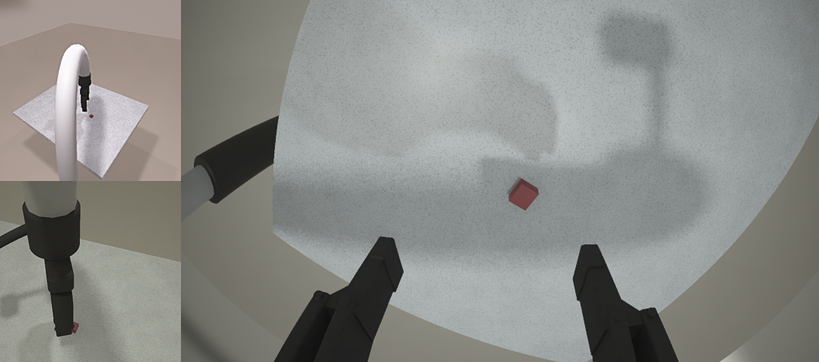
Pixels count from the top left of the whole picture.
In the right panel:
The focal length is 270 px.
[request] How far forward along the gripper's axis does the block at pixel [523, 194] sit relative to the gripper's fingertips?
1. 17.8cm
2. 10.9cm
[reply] 2
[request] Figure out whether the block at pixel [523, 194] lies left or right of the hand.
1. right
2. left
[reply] 1
